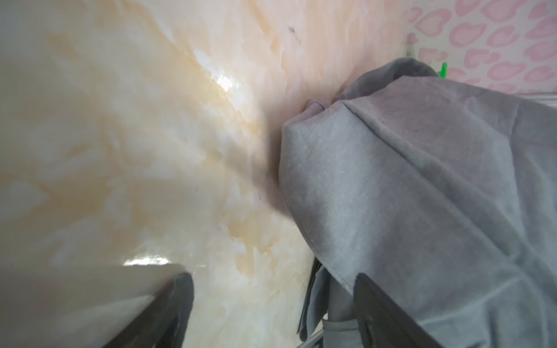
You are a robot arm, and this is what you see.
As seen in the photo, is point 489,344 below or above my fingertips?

Below.

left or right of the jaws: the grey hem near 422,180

Right.

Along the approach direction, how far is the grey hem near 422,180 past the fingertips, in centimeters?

Around 5 cm.

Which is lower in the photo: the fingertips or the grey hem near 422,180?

The fingertips.

